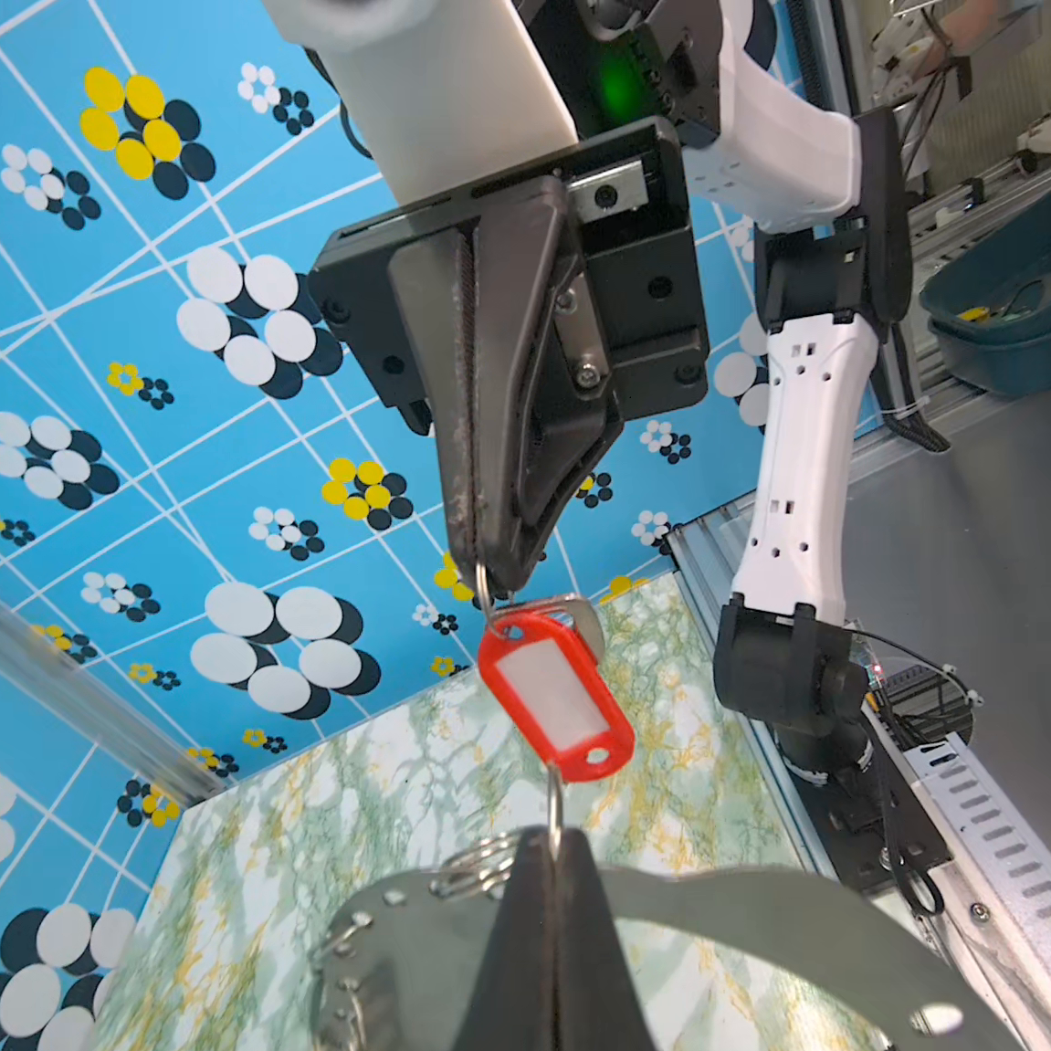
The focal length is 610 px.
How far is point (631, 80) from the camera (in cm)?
23.4
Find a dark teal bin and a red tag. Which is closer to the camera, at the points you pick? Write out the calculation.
Dark teal bin: pixel (1024, 367), depth ~ 61.1 cm
Red tag: pixel (538, 664), depth ~ 11.9 cm
Comparison: 11.9 < 61.1
Closer: red tag
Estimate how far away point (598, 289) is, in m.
0.16
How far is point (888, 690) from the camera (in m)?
0.48
